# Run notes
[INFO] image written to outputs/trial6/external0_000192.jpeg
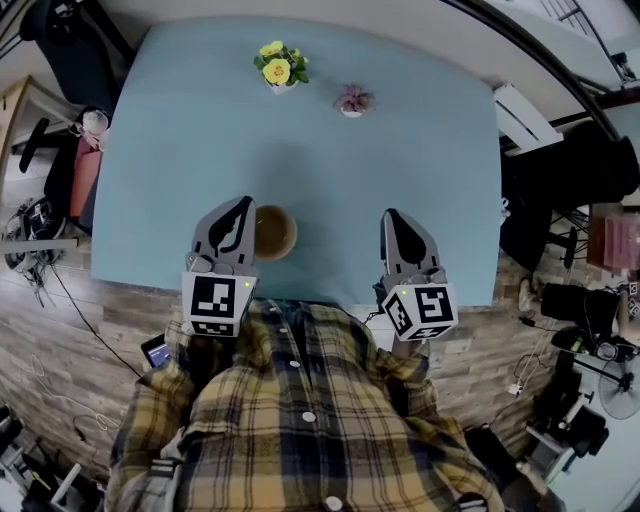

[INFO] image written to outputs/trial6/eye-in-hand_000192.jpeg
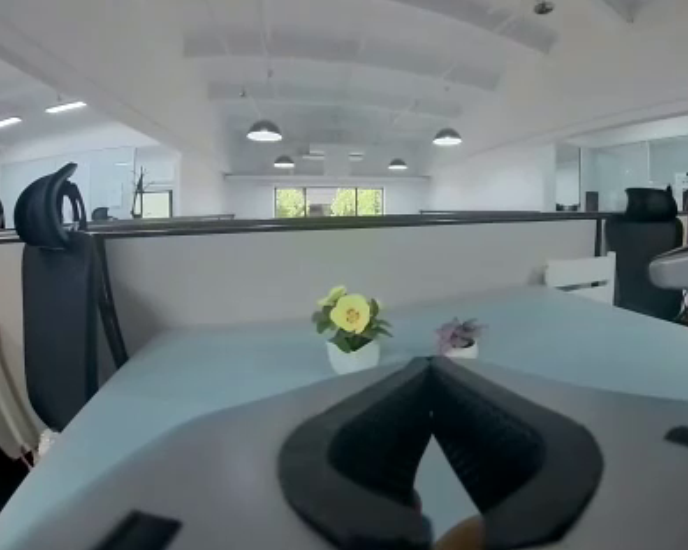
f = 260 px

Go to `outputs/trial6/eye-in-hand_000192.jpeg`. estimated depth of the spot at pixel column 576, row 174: 317 cm
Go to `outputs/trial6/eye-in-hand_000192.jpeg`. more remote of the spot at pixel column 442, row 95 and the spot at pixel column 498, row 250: the spot at pixel column 442, row 95
